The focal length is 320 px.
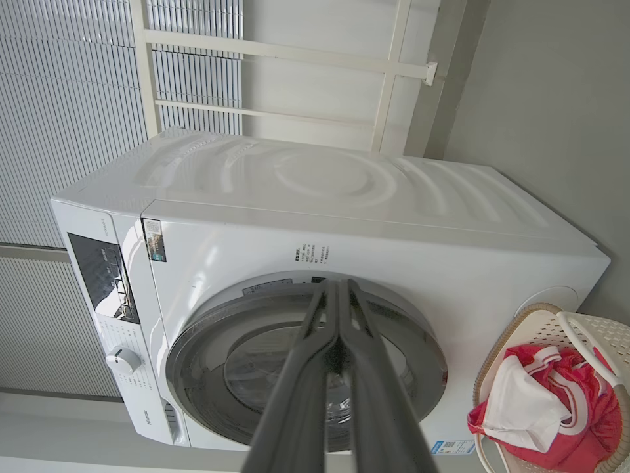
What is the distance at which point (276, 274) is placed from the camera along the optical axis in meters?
0.482

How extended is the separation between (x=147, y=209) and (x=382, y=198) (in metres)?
0.372

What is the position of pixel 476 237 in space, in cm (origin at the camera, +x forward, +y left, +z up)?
(48.0, -24.3, -0.1)

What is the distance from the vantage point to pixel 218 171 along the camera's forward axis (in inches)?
24.81

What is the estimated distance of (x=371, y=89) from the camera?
1.295 meters

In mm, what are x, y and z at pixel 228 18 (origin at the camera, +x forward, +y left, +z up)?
(1209, 308, 772)

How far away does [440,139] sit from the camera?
1188 mm

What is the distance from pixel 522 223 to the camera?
53.9 centimetres

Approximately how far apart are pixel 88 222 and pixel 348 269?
37.3cm

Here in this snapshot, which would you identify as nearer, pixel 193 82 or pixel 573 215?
pixel 573 215

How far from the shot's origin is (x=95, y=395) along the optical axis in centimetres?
196.3

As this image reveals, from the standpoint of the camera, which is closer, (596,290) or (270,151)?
(596,290)

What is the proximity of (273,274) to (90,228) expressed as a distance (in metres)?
0.262

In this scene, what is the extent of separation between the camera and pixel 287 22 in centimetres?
121.7

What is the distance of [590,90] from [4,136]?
6.358 feet

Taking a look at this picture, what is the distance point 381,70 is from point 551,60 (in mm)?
633

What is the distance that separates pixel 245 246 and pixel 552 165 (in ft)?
2.082

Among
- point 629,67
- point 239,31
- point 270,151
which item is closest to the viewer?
point 629,67

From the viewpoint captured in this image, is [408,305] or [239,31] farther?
[239,31]

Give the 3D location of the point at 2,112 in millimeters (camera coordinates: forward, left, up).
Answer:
(1315, 1235, 490)

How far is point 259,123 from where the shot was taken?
4.564 feet

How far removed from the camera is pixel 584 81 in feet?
1.934

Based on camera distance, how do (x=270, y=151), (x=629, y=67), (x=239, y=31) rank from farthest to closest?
1. (x=239, y=31)
2. (x=270, y=151)
3. (x=629, y=67)
